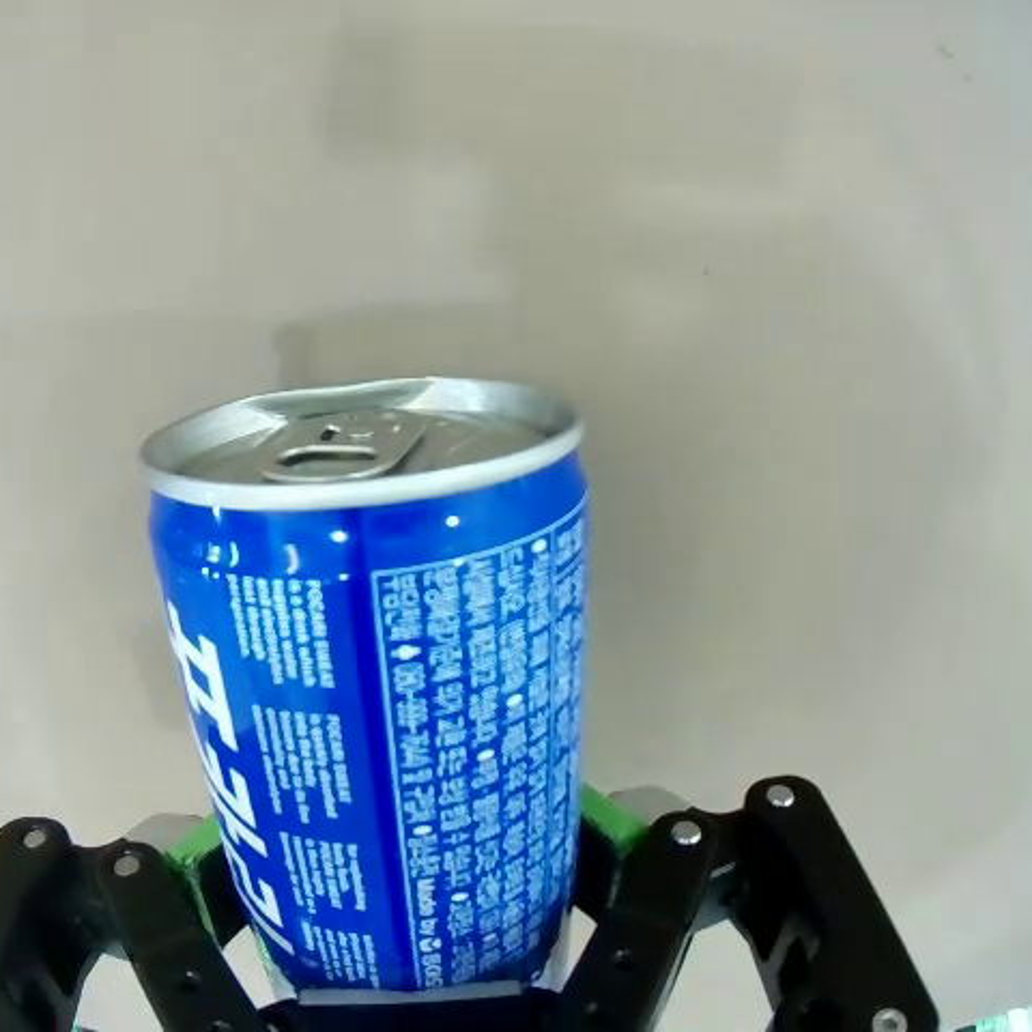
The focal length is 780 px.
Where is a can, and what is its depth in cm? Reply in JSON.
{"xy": [370, 542], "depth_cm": 7.2}
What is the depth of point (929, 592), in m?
0.146
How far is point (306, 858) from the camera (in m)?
0.085
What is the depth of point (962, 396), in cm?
12.7
